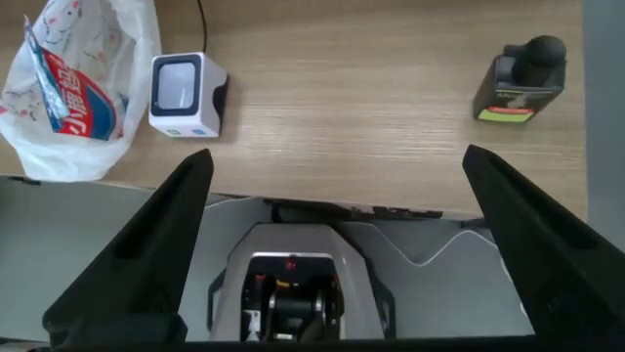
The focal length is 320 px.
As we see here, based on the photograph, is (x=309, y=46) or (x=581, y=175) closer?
(x=581, y=175)

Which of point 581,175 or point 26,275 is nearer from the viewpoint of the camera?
point 581,175

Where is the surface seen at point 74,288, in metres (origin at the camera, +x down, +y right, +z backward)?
(0.025, -0.051, -0.068)

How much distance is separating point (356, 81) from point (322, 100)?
0.181 ft

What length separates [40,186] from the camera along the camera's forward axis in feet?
5.30

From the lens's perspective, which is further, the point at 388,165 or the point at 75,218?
the point at 75,218

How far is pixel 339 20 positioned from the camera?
1.592ft

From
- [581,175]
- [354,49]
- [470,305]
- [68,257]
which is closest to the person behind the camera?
[581,175]

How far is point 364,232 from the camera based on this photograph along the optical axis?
1.15m

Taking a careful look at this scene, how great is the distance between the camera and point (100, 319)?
0.203ft

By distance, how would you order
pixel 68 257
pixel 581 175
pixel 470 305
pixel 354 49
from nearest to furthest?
1. pixel 581 175
2. pixel 354 49
3. pixel 470 305
4. pixel 68 257

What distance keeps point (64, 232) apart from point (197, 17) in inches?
57.32

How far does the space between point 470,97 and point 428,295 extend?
0.83 metres

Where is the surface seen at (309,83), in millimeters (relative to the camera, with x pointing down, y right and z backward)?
(-136, -4, -479)

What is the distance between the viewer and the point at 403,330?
105.5cm

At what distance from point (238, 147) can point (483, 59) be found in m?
0.36

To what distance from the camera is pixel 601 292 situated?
0.211 feet

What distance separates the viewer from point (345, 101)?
45.7 centimetres

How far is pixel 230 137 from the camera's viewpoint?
1.634ft

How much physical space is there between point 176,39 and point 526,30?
1.783 ft

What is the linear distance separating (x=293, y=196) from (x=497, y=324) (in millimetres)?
913

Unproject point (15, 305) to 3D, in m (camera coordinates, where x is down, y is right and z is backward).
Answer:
(0.607, -1.376, -1.474)

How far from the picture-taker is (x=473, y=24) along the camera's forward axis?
42.7 cm
